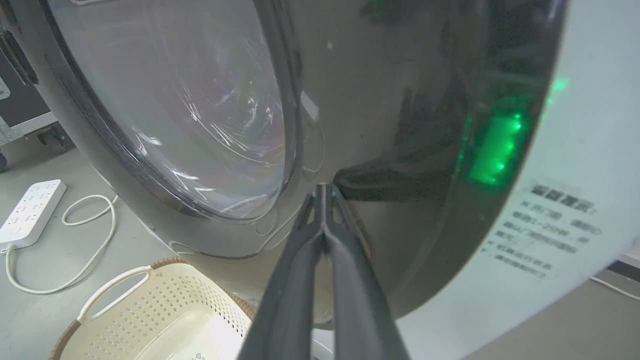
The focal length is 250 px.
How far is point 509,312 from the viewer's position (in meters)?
0.132

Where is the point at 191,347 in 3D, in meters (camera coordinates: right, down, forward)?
(-0.241, 0.319, 0.450)

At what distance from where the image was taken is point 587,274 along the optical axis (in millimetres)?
98

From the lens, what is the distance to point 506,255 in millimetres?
111

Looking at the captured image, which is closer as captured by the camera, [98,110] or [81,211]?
[98,110]

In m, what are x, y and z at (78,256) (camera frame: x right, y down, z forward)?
(-0.598, 0.194, 0.583)

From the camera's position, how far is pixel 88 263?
0.564 m

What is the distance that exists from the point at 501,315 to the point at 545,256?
0.185 ft

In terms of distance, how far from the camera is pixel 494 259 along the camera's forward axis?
0.115m

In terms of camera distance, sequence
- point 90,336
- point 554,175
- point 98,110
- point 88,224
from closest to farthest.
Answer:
point 554,175, point 98,110, point 90,336, point 88,224

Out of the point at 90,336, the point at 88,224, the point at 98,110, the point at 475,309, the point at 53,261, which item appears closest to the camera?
the point at 475,309

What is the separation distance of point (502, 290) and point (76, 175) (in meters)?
1.151

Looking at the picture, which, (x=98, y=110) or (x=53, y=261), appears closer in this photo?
(x=98, y=110)

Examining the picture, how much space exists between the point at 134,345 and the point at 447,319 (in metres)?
0.536

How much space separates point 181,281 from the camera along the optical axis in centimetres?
45.3

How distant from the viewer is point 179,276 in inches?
17.45

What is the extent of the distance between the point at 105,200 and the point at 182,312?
0.468 metres

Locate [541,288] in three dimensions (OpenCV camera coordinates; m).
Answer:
(0.107, 0.053, 0.112)

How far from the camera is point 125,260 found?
58.0 centimetres

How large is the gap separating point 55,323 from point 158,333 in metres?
0.232

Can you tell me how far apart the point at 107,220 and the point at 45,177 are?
0.393 m

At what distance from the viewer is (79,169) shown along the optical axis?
0.828 meters

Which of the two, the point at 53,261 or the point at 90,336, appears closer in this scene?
the point at 90,336
